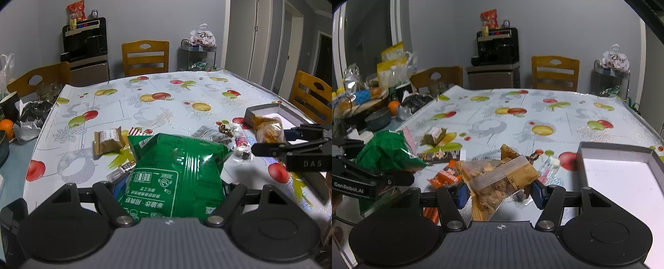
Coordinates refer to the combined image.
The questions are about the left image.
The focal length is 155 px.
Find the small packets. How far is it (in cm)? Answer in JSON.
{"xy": [108, 141], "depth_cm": 26.6}
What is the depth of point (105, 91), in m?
0.523
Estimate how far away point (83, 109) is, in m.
0.416
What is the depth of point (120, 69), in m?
1.332
